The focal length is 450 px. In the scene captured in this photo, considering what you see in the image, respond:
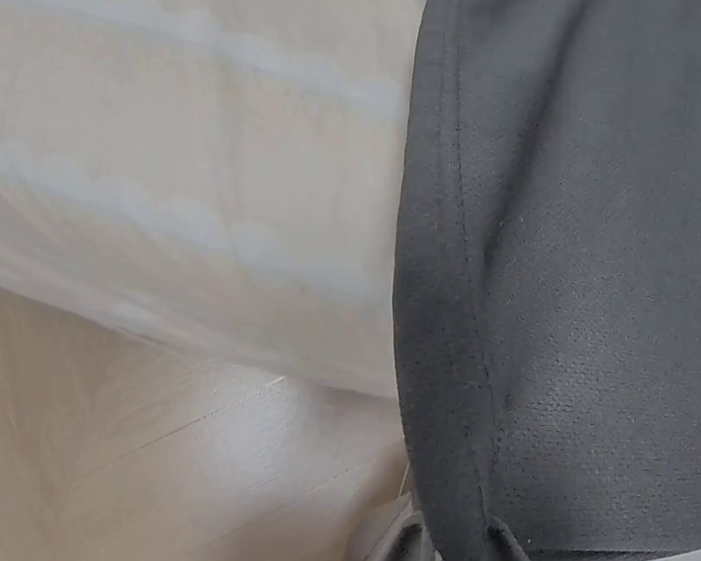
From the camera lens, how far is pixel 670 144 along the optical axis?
18.6cm

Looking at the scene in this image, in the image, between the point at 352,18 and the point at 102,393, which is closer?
the point at 352,18

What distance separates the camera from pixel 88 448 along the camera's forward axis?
20.24 inches

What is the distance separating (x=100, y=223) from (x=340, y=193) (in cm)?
9.6

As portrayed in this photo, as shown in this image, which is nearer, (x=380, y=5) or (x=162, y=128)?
(x=162, y=128)

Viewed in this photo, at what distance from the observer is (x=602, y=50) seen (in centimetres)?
19.3

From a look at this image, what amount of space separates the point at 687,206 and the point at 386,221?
15.1 cm

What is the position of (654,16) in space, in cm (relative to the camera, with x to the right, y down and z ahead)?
(17.8, -16.8, 21.0)

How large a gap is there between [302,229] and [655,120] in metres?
0.186

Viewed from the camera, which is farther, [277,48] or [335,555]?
[335,555]

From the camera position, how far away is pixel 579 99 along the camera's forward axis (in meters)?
0.184

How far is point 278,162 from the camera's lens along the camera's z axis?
0.167 m

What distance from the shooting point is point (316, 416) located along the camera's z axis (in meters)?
0.556

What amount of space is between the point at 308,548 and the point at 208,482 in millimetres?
147

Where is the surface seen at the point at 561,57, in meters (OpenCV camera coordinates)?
(0.096, -0.109, 0.185)

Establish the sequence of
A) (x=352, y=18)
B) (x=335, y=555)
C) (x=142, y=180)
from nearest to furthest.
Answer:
(x=142, y=180), (x=352, y=18), (x=335, y=555)

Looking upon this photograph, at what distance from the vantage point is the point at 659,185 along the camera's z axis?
0.178 meters

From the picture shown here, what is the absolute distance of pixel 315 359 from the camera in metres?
0.224

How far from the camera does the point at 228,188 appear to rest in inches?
6.46

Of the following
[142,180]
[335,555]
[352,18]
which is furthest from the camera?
[335,555]

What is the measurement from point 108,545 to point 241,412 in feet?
0.797

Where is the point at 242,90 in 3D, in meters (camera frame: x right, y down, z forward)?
(-0.044, -0.073, 0.169)

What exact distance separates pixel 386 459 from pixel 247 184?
47.4 centimetres
